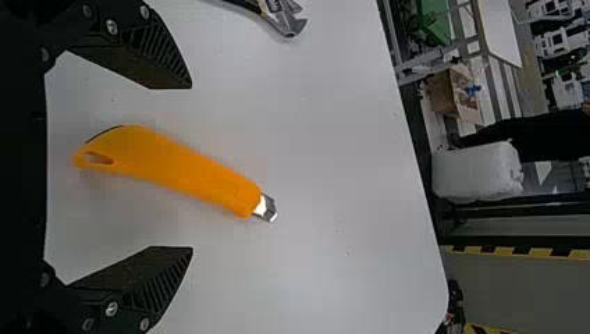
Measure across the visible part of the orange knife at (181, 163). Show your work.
Physical size ≈ 3.2 cm
Opposite edges: (173, 190), (187, 145)
Size in pixels = √((187 − 173)² + (190 − 145)²) = 47 px
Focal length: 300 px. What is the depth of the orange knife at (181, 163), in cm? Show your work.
Depth = focal length × physical size / size in pixels = 300 × 3.2 / 47 = 20.4 cm
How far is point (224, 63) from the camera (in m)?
0.261
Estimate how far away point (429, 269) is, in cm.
45.9
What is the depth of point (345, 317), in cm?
31.5
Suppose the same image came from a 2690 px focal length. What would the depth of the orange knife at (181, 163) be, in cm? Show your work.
Depth = focal length × physical size / size in pixels = 2690 × 3.2 / 47 = 183.1 cm
